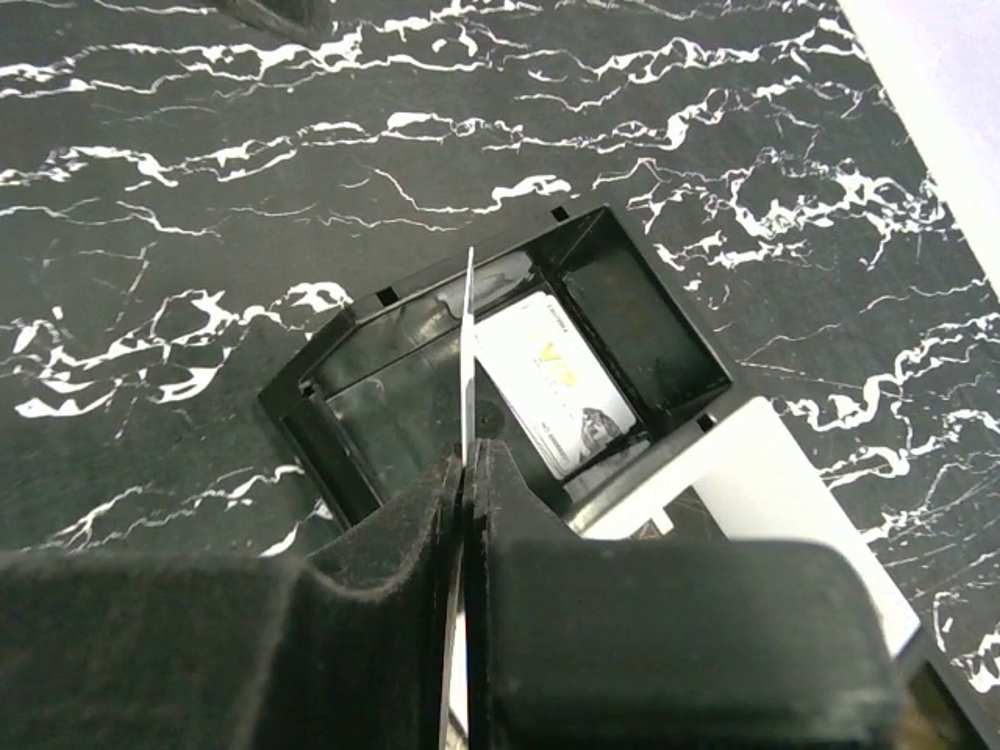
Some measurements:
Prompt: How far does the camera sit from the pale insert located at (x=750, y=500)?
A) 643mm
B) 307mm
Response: B)

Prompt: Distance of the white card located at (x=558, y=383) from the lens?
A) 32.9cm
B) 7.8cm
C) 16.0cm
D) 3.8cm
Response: A)

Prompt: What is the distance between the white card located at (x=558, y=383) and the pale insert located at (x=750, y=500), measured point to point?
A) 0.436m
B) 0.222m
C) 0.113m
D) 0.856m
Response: C)

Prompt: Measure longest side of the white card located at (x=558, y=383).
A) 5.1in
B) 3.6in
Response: B)

